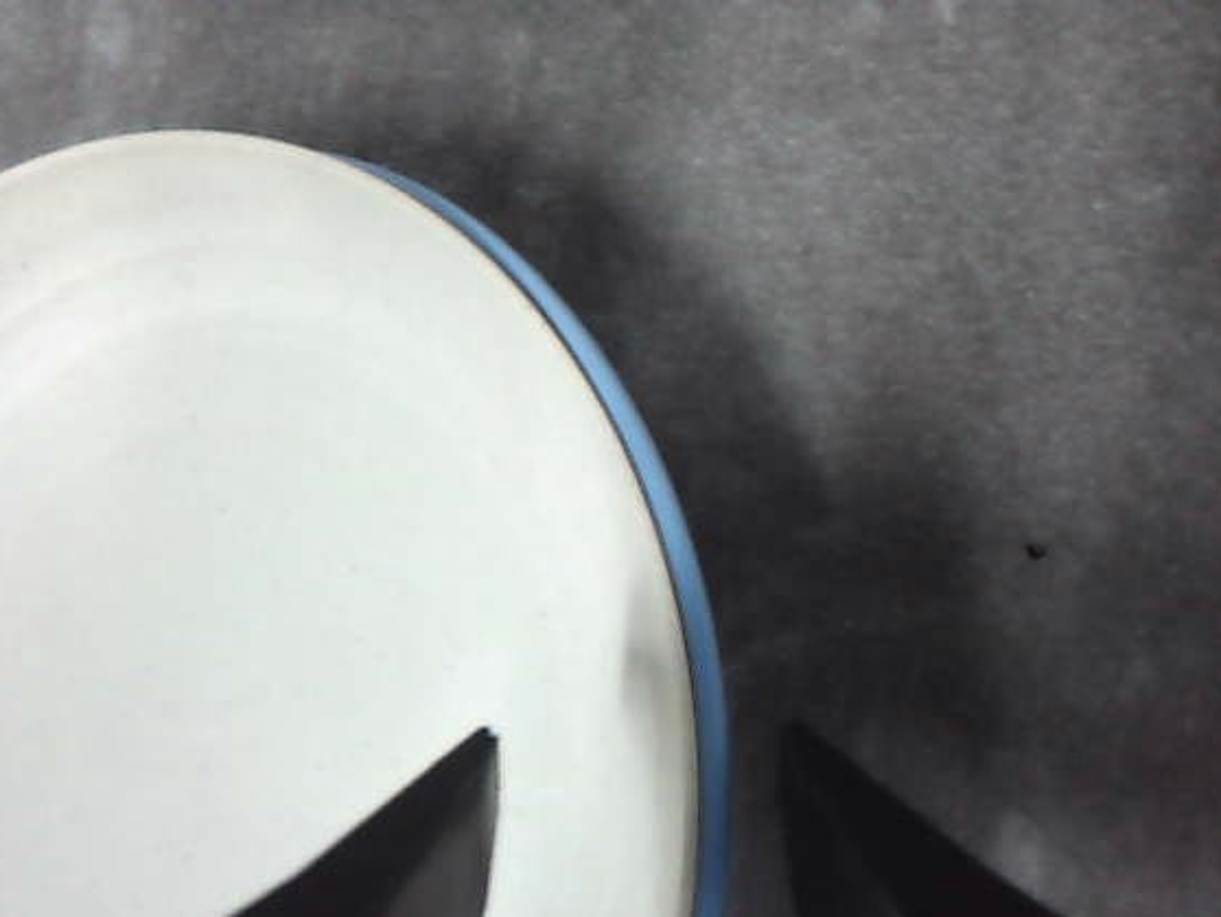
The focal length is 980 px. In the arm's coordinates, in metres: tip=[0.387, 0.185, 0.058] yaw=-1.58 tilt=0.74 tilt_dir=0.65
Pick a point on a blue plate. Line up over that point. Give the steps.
Blue plate: at (690, 611)
Where the gripper would land: (657, 758)
Gap right in the image: about 0.007 m
Gap up in the image: about 0.018 m
Image right, in the arm's axes = (cos(yaw), sin(yaw)) = (cos(-1.58), sin(-1.58)) = (-0.009, -1.000)
Image up, in the arm's axes = (-sin(yaw), cos(yaw)) = (1.000, -0.009)
Move = gap right * image right + gap up * image up = 0.007 * (-0.009, -1.000) + 0.018 * (1.000, -0.009) = (0.018, -0.007) m
New position = tip + move = (0.387, 0.185) + (0.018, -0.007) = (0.405, 0.178) m
Length of the move = sqrt(0.018^2 + (-0.007)^2) = 0.019 m
Lined up to begin with (within 0.02 m)? 0.019 < 0.02, so yes
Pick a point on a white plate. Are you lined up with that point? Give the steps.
White plate: at (248, 502)
Where the gripper would land: (657, 758)
Gap right in the image: about -0.084 m
Gap up in the image: about 0.042 m
Image right, in the arm's axes = (cos(yaw), sin(yaw)) = (cos(-1.58), sin(-1.58)) = (-0.009, -1.000)
Image up, in the arm's axes = (-sin(yaw), cos(yaw)) = (1.000, -0.009)
Move = gap right * image right + gap up * image up = -0.084 * (-0.009, -1.000) + 0.042 * (1.000, -0.009) = (0.043, 0.084) m
New position = tip + move = (0.387, 0.185) + (0.043, 0.084) = (0.430, 0.269) m
Length of the move = sqrt(0.043^2 + 0.084^2) = 0.094 m
Lined up (within 0.02 m)? 0.094 >= 0.02, so no
